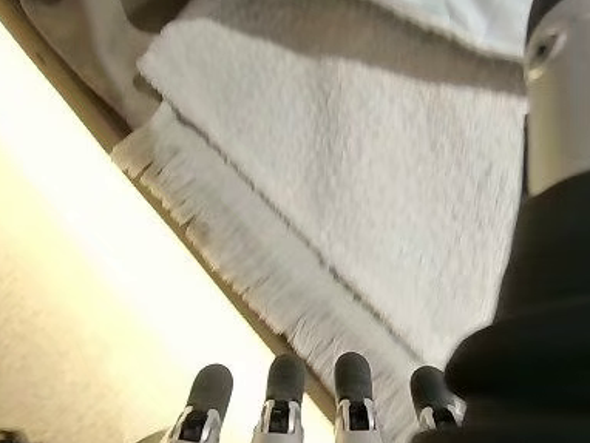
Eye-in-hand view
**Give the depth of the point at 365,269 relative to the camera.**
Somewhere near 0.322 metres.

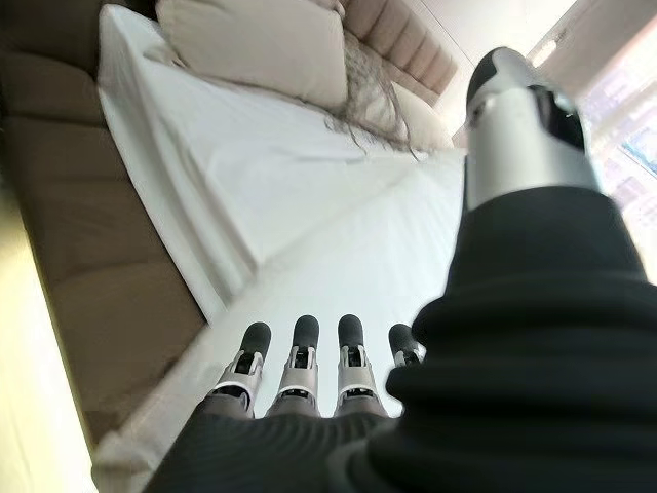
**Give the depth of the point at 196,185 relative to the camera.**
Somewhere near 0.523 metres.

